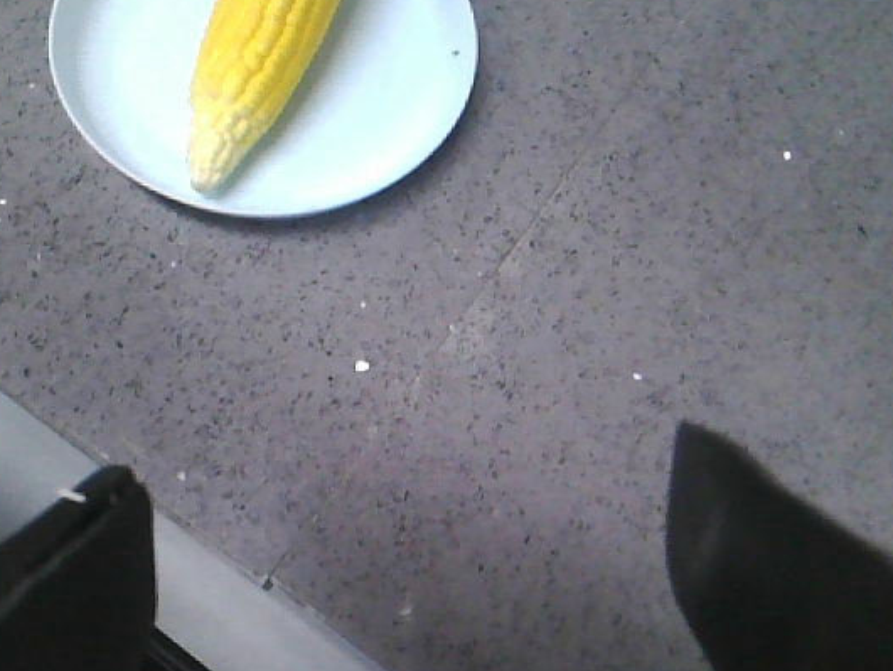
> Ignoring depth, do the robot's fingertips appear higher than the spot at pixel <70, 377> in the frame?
No
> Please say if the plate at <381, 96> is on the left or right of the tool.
Left
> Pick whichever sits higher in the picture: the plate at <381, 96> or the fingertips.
The plate at <381, 96>
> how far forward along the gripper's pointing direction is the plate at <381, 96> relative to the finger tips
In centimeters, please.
28.6 centimeters
